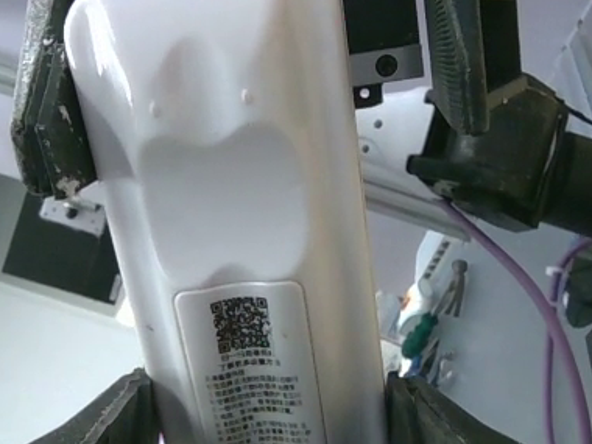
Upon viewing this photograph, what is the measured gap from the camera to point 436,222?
0.799 metres

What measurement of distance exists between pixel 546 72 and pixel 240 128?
0.683 meters

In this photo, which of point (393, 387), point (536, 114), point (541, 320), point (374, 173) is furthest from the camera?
point (374, 173)

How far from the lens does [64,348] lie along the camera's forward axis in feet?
10.831

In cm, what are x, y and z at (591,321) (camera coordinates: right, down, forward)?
(20.4, 6.9, 46.8)

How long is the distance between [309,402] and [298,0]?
0.237ft

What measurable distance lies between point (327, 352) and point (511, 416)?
1.552ft

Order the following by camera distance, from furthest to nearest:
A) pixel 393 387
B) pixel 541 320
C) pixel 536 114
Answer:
pixel 541 320
pixel 536 114
pixel 393 387

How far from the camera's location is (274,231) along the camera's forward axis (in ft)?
0.390

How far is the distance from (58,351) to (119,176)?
11.234ft

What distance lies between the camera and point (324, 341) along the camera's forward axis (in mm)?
125

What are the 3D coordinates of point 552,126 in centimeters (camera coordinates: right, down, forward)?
(15.5, -5.7, 41.4)

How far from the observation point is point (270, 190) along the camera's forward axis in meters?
0.117

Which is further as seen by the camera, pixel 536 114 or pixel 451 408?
pixel 536 114

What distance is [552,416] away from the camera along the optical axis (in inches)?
18.79

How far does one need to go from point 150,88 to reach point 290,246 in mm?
36

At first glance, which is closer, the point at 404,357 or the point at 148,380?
the point at 148,380

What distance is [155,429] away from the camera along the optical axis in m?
0.122

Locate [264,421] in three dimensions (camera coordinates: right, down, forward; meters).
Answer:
(-0.006, 0.039, 0.130)

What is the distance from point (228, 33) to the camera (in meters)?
0.110

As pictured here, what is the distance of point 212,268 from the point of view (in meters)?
0.121

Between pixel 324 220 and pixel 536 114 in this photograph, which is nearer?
pixel 324 220

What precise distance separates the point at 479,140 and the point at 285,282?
0.315m
